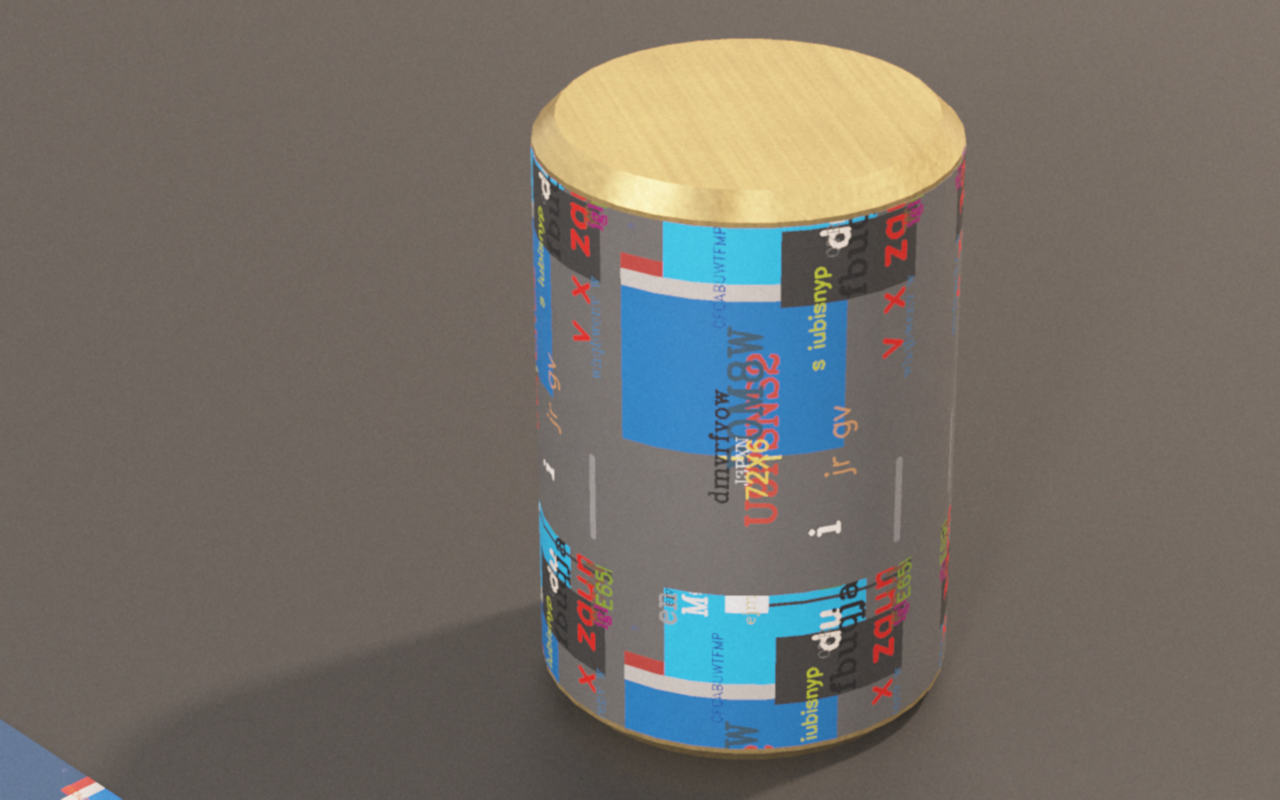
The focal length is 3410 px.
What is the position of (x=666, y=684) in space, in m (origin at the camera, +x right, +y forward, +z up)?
(0.005, 0.593, -0.049)

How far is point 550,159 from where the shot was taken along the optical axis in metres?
0.569

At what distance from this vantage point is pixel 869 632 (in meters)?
0.592

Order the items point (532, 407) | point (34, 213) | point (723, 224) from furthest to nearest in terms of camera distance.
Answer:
point (34, 213) > point (532, 407) > point (723, 224)

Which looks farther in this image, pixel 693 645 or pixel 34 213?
pixel 34 213

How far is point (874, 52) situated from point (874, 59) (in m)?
0.299

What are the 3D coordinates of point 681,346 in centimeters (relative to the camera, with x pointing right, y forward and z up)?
(0.7, 56.1, 0.9)

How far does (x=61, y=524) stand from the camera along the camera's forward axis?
0.678 m

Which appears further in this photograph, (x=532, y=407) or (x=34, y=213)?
(x=34, y=213)

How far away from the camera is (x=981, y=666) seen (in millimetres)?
629

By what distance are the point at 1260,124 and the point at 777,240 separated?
0.333 metres

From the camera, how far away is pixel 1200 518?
677 mm

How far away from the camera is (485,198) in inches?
32.11

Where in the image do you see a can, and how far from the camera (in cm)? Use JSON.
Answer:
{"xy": [746, 392], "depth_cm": 56.3}

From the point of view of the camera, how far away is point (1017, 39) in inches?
35.60

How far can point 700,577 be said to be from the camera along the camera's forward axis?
1.905 ft

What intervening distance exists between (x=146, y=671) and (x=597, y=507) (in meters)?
0.099

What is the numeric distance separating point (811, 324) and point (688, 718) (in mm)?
79
